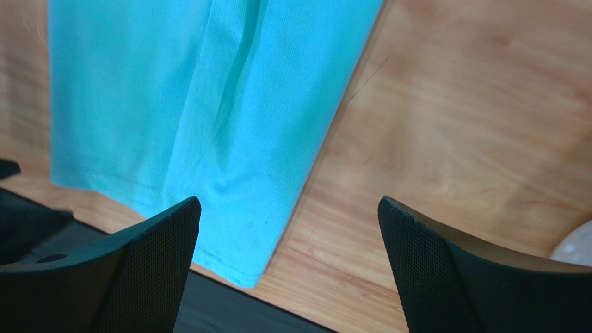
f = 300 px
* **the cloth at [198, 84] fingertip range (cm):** 11.3
